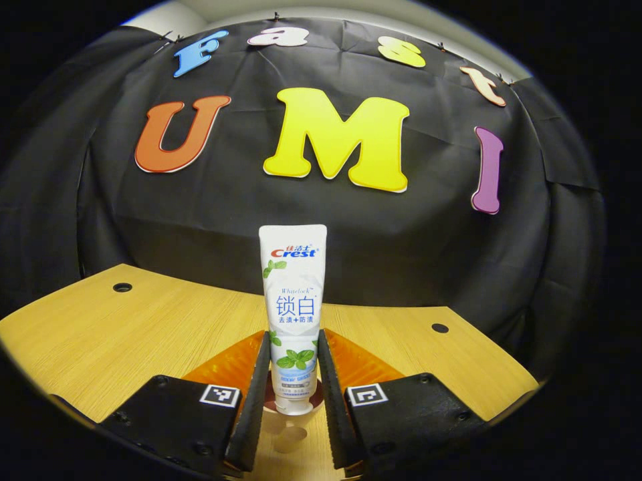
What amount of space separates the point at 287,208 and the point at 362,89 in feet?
1.459

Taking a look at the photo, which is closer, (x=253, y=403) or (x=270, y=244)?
(x=253, y=403)

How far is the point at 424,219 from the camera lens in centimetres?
48.6

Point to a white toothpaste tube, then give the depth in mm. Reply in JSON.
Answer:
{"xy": [293, 294], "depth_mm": 114}

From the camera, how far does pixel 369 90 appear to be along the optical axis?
44.6 centimetres

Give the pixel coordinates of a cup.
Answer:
(303, 421)

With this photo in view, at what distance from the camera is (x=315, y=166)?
1.516 feet

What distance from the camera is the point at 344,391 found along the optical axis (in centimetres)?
6.4

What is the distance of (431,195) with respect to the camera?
476 millimetres

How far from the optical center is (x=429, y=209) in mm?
482

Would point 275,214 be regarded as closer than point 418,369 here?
No

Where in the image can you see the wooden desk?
[91, 334]

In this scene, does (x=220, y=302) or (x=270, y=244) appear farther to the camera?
(x=220, y=302)

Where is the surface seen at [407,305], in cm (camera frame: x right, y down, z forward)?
(25.4, 20.8, 55.5)

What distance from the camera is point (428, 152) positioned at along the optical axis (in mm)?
464

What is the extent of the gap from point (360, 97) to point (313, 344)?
619 mm

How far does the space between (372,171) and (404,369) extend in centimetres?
46.9

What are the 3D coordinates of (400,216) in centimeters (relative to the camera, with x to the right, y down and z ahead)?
(19.0, -6.6, 48.3)

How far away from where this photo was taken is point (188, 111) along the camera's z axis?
42.0 centimetres

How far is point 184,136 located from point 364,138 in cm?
47.1
